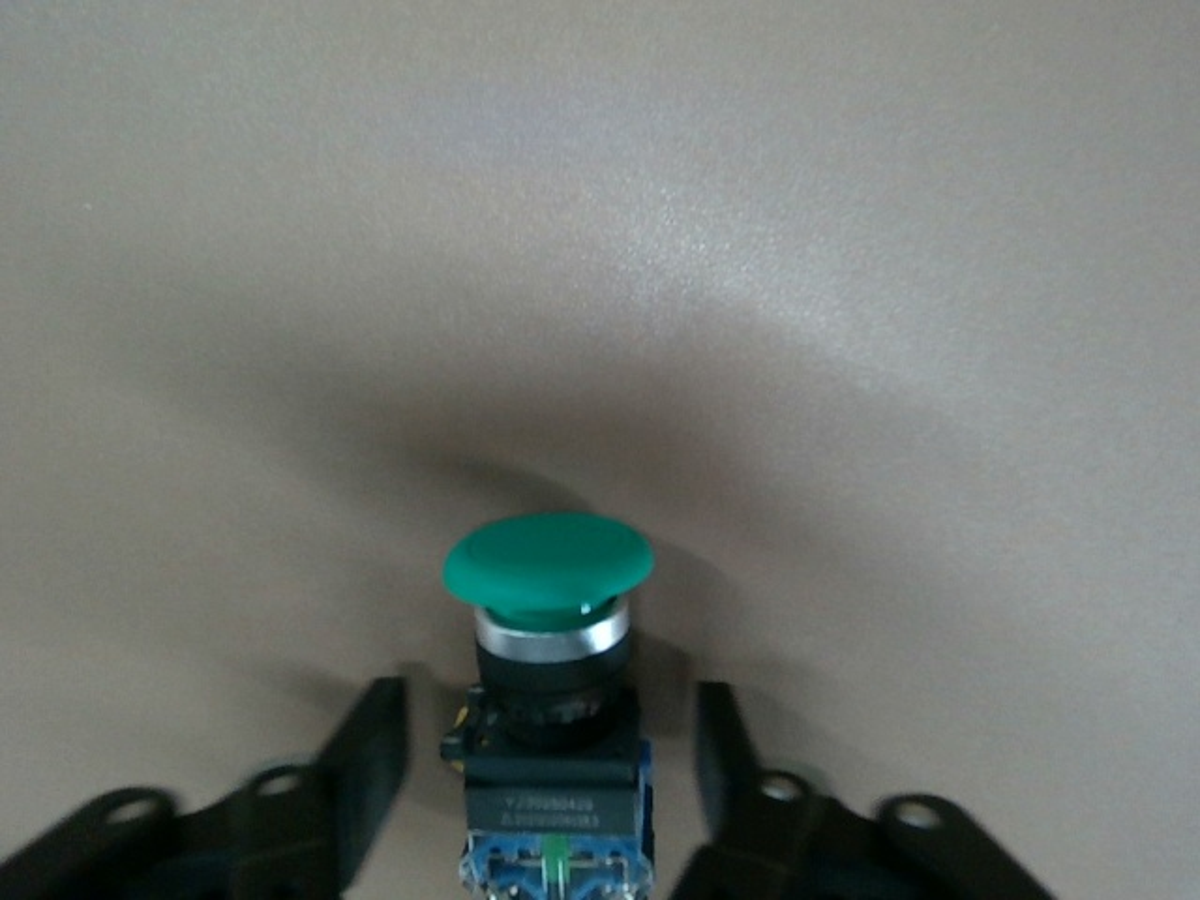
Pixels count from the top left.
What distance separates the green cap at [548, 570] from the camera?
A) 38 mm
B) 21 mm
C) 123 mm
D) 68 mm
C
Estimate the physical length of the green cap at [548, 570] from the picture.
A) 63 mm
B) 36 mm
B
